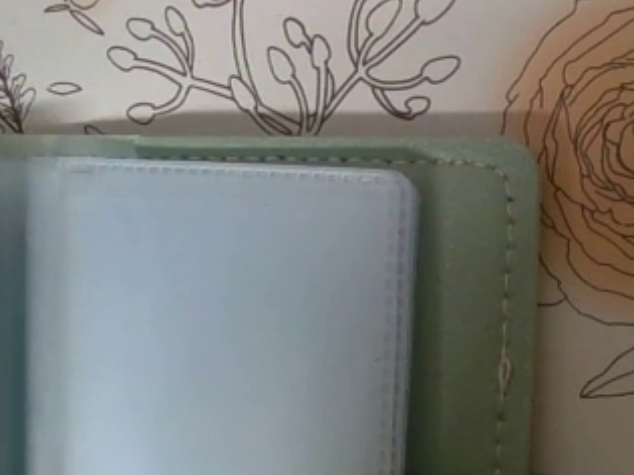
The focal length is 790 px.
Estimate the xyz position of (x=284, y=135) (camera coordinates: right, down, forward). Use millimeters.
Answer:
(-4, -14, 111)

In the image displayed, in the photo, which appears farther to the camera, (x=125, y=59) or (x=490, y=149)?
(x=125, y=59)

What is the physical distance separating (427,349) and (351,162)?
26 millimetres

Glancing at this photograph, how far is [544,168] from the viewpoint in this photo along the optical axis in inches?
3.69

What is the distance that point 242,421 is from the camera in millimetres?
106

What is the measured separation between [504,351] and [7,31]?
9.6 centimetres

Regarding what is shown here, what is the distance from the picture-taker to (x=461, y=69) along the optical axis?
0.323 ft

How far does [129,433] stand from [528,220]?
0.210 feet

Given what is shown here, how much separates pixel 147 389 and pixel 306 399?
0.025 metres

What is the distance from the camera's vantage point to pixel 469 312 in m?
0.095

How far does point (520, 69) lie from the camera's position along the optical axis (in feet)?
0.311

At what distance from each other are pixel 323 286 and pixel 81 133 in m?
0.052

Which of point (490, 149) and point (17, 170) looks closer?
point (490, 149)

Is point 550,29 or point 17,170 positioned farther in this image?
point 17,170

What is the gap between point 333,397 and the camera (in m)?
0.100

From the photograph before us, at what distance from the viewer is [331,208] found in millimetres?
100

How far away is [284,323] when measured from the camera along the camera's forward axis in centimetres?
10.3

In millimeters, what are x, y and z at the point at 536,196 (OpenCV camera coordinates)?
(27, -5, 93)

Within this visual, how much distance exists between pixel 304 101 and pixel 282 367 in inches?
1.42

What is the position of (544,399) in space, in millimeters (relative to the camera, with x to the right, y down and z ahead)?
(28, 20, 94)

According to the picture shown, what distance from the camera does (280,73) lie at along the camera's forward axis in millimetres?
111
